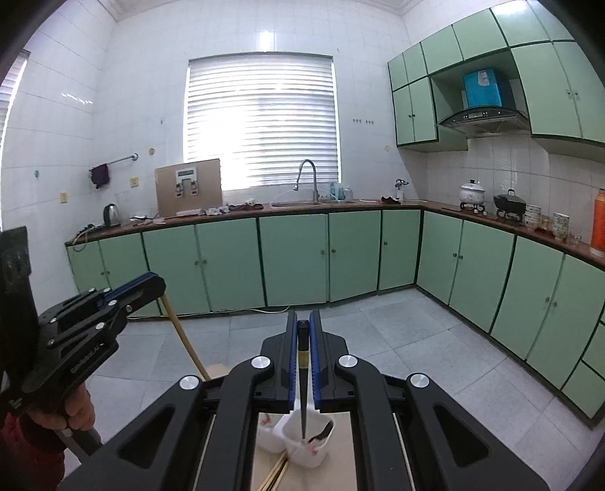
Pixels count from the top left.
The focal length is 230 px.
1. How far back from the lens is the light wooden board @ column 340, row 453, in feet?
1.0 ft
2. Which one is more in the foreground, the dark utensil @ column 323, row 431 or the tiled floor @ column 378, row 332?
the dark utensil
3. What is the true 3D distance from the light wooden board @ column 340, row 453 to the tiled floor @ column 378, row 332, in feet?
4.1 ft
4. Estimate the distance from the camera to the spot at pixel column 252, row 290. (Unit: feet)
5.5 ft
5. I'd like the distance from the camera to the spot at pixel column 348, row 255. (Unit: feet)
5.7 ft
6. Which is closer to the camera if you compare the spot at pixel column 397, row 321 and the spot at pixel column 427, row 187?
the spot at pixel column 397, row 321
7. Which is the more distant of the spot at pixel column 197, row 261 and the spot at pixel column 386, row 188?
the spot at pixel column 386, row 188
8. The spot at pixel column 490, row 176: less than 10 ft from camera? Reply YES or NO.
YES
